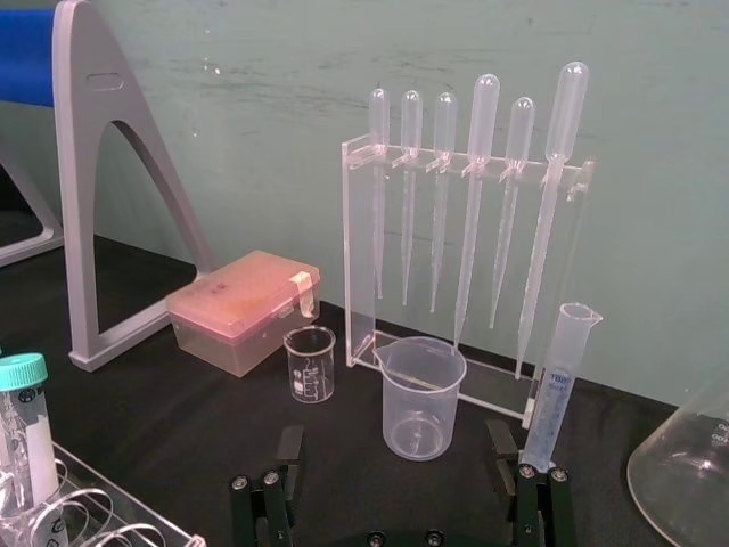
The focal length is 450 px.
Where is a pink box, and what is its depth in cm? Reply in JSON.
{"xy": [231, 316], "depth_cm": 36.1}
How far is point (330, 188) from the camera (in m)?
0.730
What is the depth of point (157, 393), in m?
0.360
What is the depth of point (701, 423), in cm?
28.9
